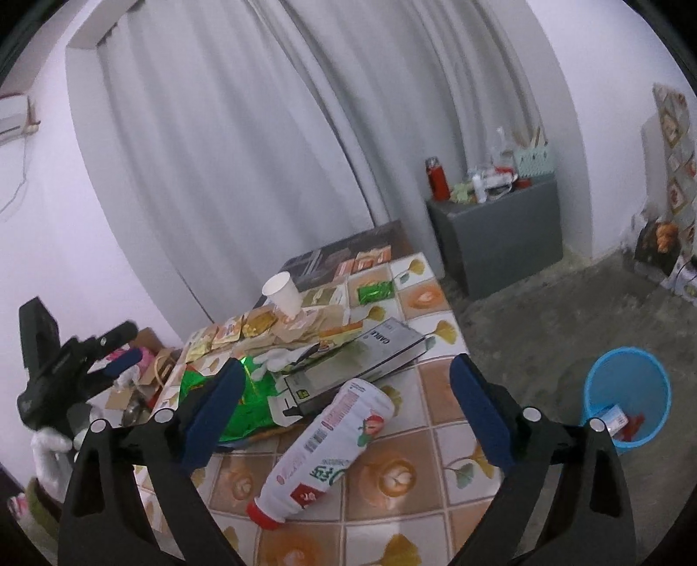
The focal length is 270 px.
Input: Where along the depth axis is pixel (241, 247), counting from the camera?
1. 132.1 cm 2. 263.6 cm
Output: 1
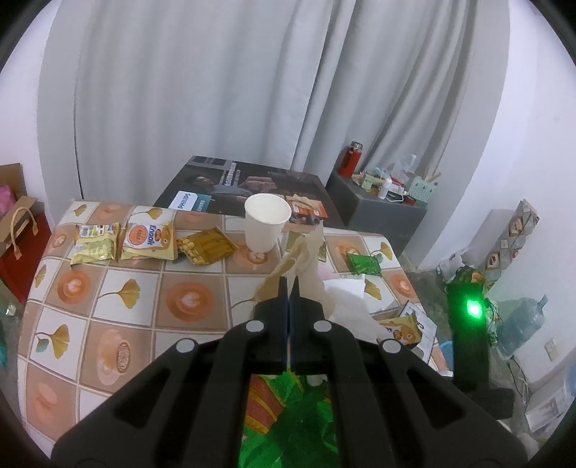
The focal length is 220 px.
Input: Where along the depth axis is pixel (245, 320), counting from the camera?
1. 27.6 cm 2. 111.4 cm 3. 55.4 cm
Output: 1
